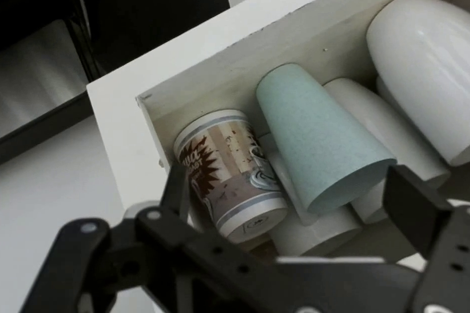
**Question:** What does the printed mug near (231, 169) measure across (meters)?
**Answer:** 0.08 meters

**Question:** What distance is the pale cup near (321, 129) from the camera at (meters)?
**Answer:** 0.30 meters

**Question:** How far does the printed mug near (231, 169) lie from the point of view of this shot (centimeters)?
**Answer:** 34 centimeters

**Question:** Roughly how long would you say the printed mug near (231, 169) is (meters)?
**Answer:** 0.13 meters

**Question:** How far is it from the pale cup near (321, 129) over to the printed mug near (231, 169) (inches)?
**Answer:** 3 inches

